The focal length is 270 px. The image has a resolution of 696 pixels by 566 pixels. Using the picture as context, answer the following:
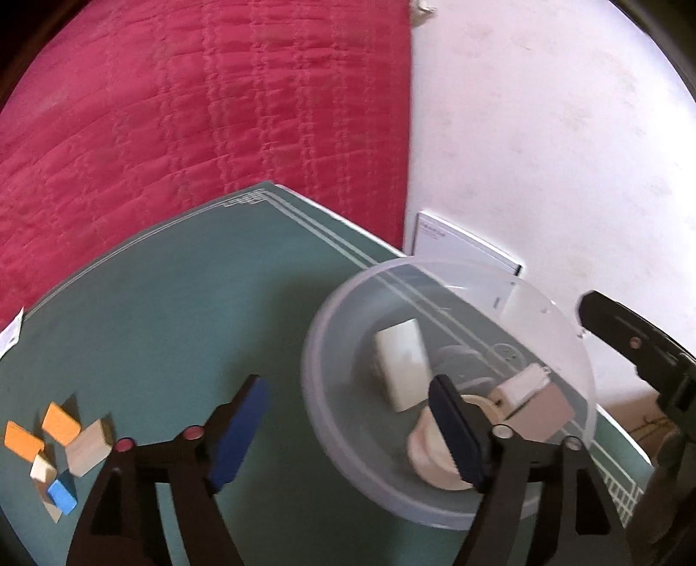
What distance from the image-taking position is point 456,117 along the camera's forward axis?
59.0 cm

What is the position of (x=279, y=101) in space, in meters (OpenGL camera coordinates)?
(-0.155, 0.448, -0.447)

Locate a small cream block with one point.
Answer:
[44,466]

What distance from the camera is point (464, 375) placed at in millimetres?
190

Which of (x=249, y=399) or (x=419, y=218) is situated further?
(x=419, y=218)

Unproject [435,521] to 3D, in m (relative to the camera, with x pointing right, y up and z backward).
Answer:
(0.042, -0.104, -0.095)

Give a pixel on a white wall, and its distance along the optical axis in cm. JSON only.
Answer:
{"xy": [544, 130], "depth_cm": 41.8}

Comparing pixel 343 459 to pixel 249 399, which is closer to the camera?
pixel 249 399

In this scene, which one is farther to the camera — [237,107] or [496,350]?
[237,107]

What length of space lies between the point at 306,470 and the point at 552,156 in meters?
0.762

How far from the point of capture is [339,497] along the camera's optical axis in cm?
13.2

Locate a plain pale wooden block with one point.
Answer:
(89, 446)

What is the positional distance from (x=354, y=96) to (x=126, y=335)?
0.704 m

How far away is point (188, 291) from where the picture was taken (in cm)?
26.5

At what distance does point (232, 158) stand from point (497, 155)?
26.08 inches

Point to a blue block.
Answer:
(63, 496)

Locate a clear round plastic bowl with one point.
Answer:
(344, 440)

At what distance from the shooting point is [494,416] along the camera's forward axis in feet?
0.447

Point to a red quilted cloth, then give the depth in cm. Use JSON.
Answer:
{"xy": [196, 109], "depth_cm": 35.2}

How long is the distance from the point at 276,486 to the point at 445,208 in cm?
87.3

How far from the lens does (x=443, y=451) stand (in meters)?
0.130

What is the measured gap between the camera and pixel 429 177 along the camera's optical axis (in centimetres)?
78.5

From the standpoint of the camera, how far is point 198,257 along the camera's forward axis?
0.313m
